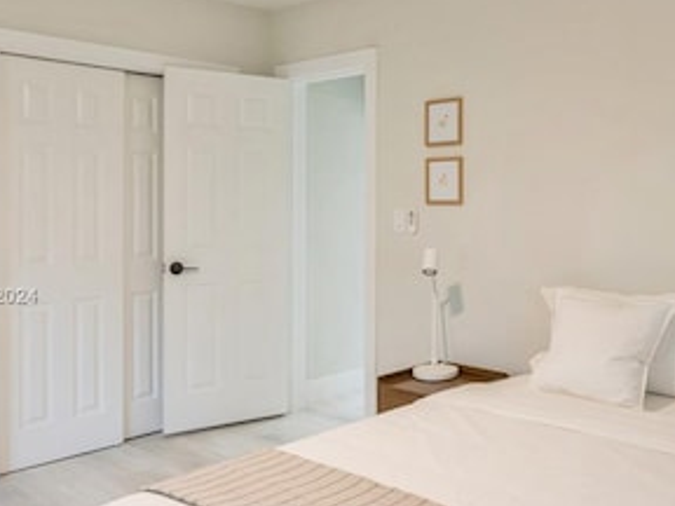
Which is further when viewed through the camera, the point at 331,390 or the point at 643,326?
the point at 331,390

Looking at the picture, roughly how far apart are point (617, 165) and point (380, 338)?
1.63 m

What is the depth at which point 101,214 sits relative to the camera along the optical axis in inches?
159

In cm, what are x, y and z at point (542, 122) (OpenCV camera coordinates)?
(90, -57, 310)

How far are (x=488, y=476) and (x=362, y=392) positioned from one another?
10.8ft

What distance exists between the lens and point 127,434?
420 cm

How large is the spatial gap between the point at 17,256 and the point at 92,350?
59 centimetres

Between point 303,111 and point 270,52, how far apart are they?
423 mm

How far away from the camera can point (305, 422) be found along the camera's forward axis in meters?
4.44

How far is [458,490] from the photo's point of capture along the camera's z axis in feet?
5.54

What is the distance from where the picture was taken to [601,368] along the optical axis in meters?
2.35

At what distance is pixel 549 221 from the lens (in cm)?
308

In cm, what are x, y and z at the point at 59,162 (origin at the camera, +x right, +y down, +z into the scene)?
(-130, -43, 393)

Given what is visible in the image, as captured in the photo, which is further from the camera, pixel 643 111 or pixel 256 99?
pixel 256 99

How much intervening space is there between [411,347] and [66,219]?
1.81 metres

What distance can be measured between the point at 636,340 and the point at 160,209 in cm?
279

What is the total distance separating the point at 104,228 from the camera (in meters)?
4.06

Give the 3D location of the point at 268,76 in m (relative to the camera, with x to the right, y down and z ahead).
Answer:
(-0.38, -1.07, 4.67)

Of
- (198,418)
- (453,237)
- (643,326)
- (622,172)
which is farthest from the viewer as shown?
(198,418)

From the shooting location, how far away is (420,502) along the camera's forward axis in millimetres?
1626

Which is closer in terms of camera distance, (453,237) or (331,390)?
(453,237)

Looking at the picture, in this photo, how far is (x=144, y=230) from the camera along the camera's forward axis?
424 cm

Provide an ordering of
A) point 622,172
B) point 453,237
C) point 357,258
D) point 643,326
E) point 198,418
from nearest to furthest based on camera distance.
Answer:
point 643,326 → point 622,172 → point 453,237 → point 198,418 → point 357,258
